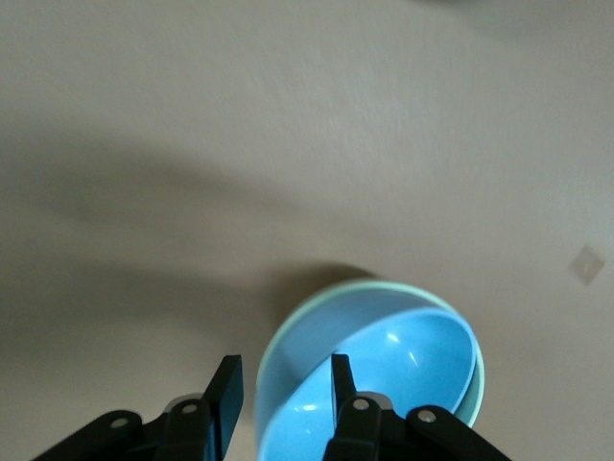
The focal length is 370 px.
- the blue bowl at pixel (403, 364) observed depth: 254 millimetres
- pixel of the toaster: no toaster in this image
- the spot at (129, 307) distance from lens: 231 millimetres
